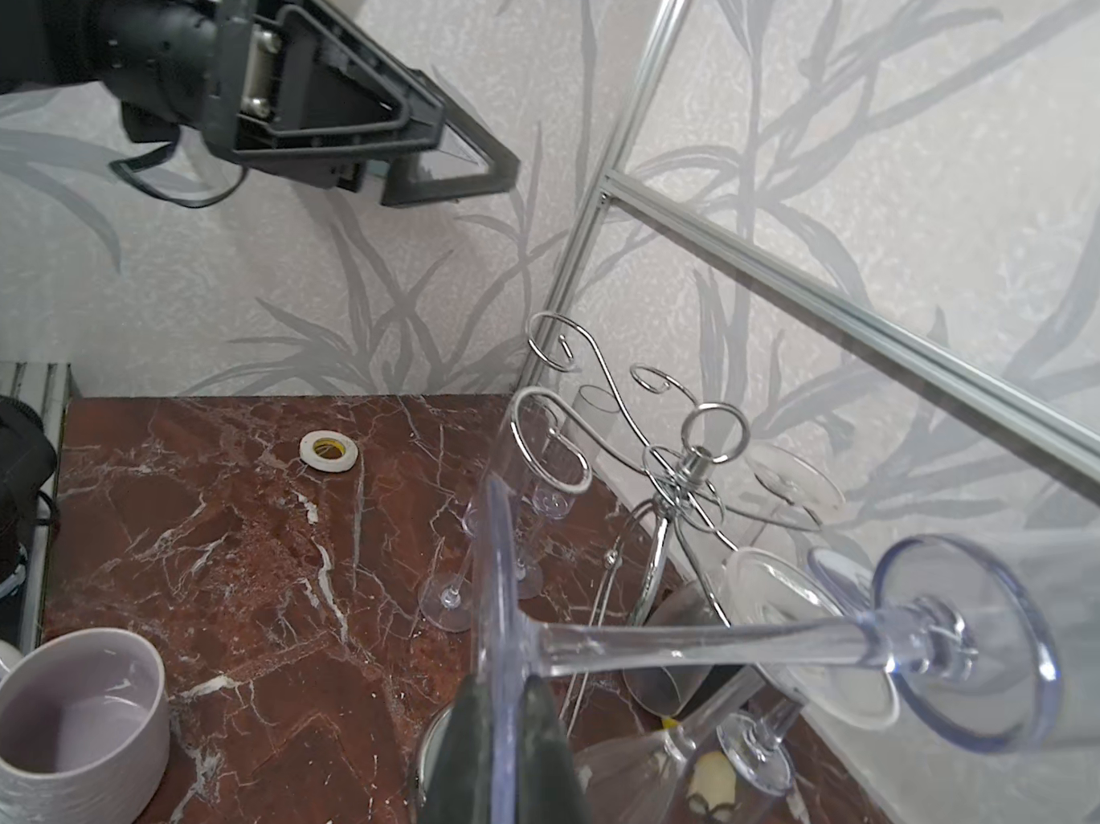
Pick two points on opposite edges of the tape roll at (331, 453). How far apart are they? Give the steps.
Physical size ≈ 7.6 cm
Edges: (300, 444), (358, 458)
Size in the image = √((358 − 300)² + (458 − 444)²) = 60 px
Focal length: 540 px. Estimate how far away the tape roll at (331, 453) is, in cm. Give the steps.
Depth = focal length × physical size ÷ size in the image = 540 × 7.6 ÷ 60 = 68.4 cm
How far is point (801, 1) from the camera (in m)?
0.67
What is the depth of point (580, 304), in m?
0.99
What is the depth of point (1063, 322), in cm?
48.8
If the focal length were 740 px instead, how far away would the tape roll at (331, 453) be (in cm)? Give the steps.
Depth = focal length × physical size ÷ size in the image = 740 × 7.6 ÷ 60 = 93.7 cm
